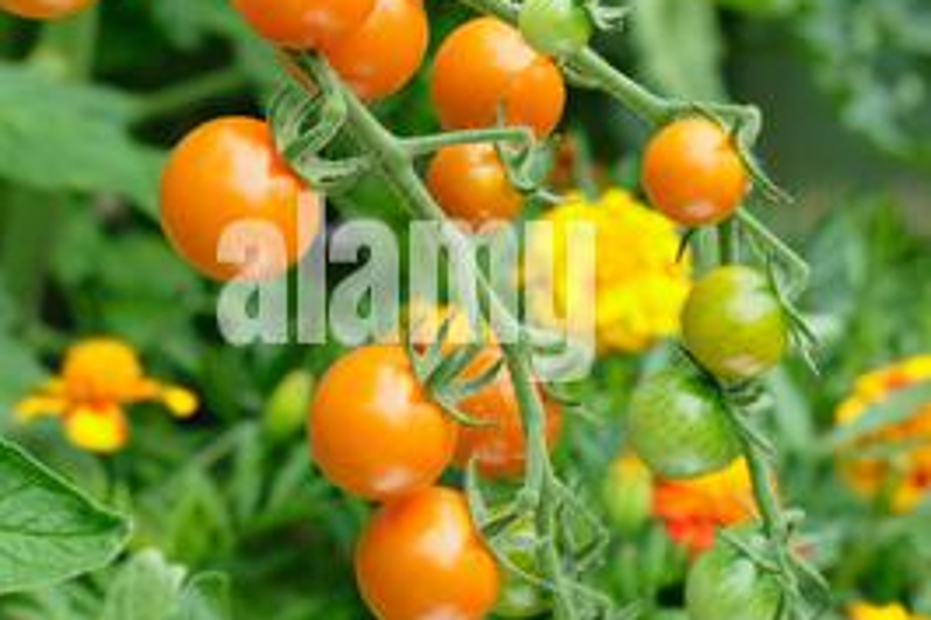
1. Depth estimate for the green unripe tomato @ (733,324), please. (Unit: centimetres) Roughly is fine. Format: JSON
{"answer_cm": 65}
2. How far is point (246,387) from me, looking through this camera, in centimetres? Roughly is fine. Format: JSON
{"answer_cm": 99}
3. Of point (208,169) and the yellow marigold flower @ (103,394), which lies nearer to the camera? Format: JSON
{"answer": "point (208,169)"}
